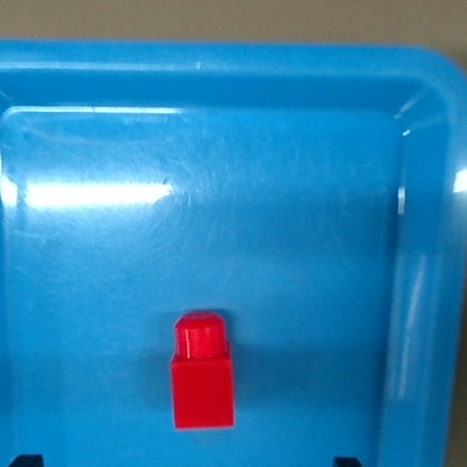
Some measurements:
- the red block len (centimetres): 6.0
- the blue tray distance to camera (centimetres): 26.1
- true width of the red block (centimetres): 3.1
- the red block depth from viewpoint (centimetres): 24.8
